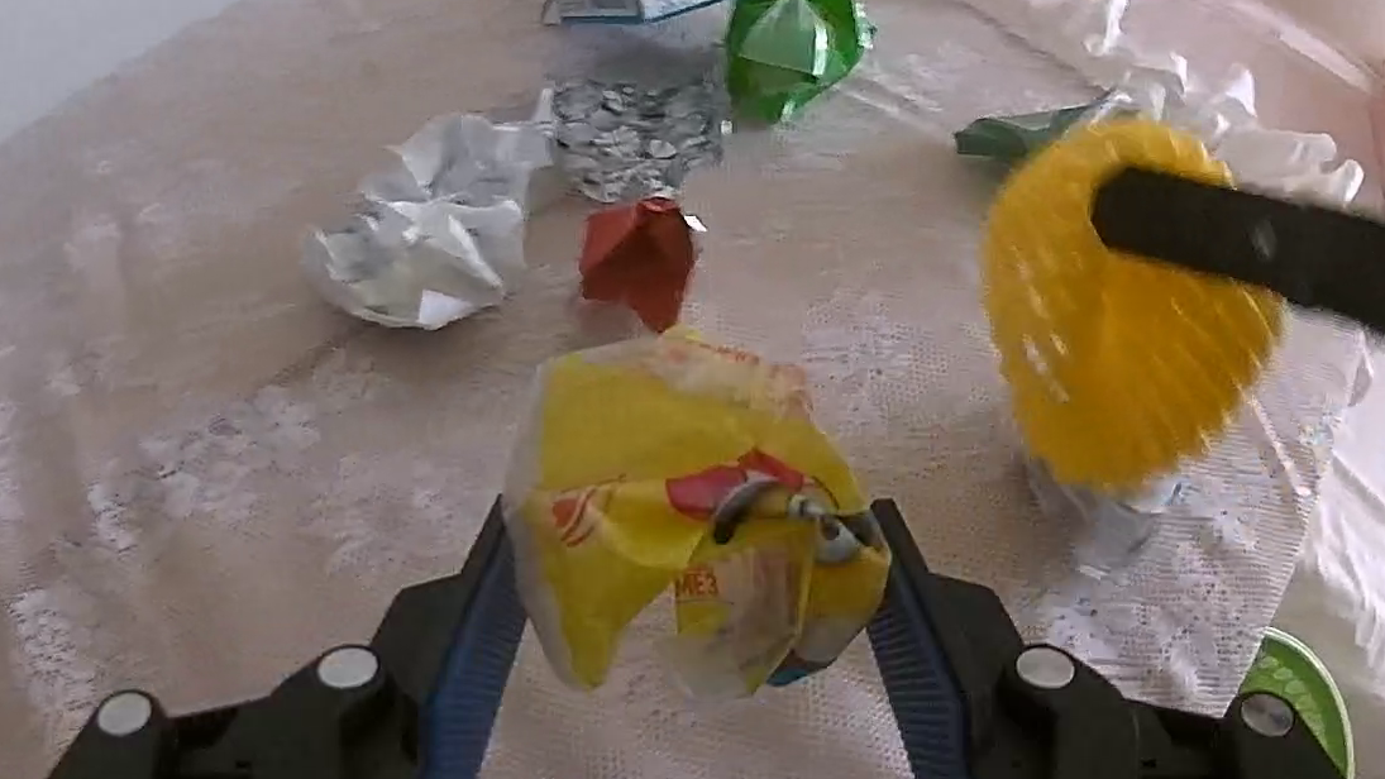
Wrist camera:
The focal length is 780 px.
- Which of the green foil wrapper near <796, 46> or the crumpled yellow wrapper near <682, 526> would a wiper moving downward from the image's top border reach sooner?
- the green foil wrapper
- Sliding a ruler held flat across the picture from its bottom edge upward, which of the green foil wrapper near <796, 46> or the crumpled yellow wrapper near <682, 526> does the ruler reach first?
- the crumpled yellow wrapper
